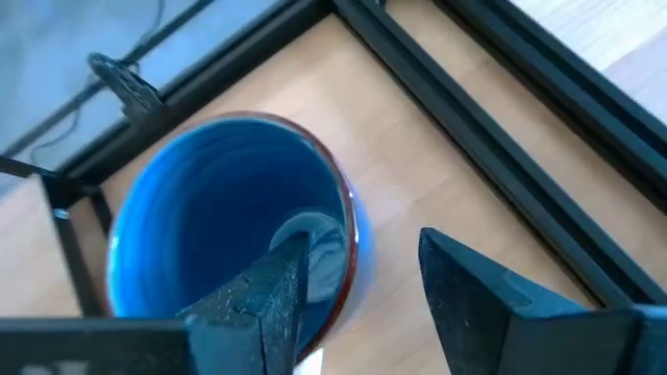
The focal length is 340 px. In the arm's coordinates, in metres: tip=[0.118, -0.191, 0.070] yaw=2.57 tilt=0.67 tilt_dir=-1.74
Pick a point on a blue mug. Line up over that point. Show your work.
Blue mug: at (212, 189)
Spot straight below the gripper: (366, 246)
Error right in the picture ~ -0.068 m
Error up in the picture ~ 0.026 m
Picture right, in the arm's axes = (cos(yaw), sin(yaw)) = (cos(2.57), sin(2.57)) = (-0.841, 0.541)
Picture up, in the arm's axes = (-sin(yaw), cos(yaw)) = (-0.541, -0.841)
Move = error right * picture right + error up * picture up = -0.068 * (-0.841, 0.541) + 0.026 * (-0.541, -0.841) = (0.043, -0.059) m
Goal = tip + move = (0.118, -0.191) + (0.043, -0.059) = (0.161, -0.250) m
Length of the move = sqrt(0.043**2 + (-0.059)**2) = 0.073 m
Already lined up (within 0.02 m)? 0.073 >= 0.02, so no
